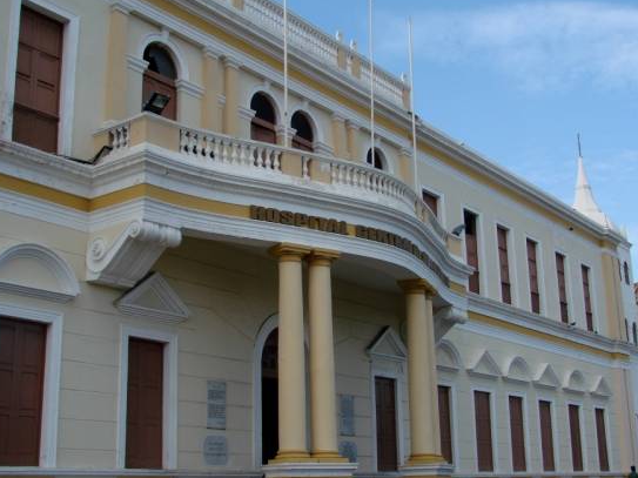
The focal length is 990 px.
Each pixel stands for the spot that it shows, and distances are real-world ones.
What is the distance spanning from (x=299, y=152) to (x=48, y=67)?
4.19m

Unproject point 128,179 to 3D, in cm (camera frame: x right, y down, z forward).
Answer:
(-284, -89, 1475)

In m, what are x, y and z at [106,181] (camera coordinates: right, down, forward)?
(-3.23, -0.88, 15.02)

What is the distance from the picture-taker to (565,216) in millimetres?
32027

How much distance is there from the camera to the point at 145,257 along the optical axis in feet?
49.0

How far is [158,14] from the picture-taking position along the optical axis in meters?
17.1

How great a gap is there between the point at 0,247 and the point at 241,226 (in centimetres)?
362

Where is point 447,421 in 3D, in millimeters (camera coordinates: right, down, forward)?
(3033, 4312, 23351)

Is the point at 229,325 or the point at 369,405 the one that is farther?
the point at 369,405

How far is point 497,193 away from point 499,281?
268 centimetres

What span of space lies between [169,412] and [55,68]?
572cm

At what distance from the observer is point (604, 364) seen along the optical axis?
32834 mm

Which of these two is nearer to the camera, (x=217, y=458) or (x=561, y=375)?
(x=217, y=458)

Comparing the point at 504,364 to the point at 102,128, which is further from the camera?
the point at 504,364

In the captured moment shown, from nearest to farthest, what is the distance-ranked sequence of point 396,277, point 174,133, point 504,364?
1. point 174,133
2. point 396,277
3. point 504,364

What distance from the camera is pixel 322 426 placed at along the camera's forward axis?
1550 cm

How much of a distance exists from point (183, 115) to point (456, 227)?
9.69m

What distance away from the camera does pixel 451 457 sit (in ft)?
75.9

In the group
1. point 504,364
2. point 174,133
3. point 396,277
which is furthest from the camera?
point 504,364

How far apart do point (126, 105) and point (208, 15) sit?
264cm

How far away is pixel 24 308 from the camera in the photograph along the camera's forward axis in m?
14.0

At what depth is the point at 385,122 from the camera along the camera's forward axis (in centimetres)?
2285

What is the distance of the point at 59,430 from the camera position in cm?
1400
